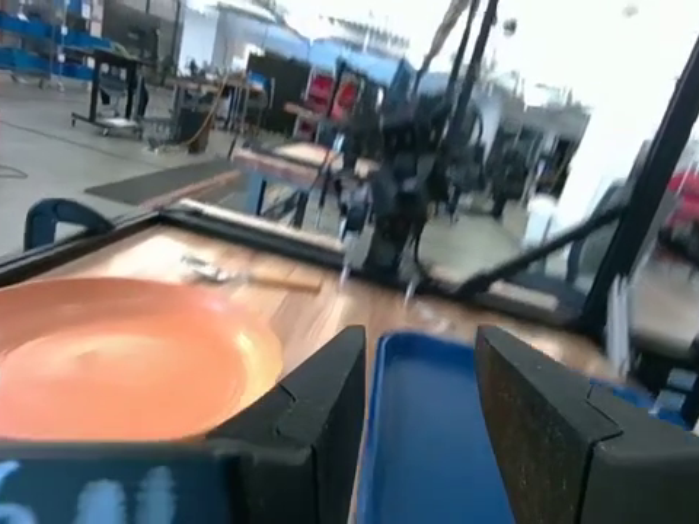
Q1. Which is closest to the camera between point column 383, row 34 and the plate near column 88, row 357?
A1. plate near column 88, row 357

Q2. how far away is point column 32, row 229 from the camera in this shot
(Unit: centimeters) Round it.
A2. 63

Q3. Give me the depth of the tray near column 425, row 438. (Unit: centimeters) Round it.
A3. 41

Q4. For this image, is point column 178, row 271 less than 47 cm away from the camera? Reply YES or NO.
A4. NO

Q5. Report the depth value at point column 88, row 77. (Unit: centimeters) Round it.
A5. 552

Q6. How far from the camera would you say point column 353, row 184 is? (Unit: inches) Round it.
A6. 24

